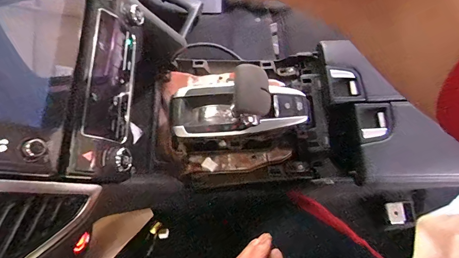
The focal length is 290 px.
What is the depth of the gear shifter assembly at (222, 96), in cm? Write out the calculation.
Opposite edges: (169, 109), (305, 95)
Physical size ≈ 21.3 cm
Apparent size = √((305 - 169)² + (109 - 95)²) = 137 px
Distance from the camera = focal length · physical size / apparent size = 290 · 21.3 / 137 = 45.1 cm
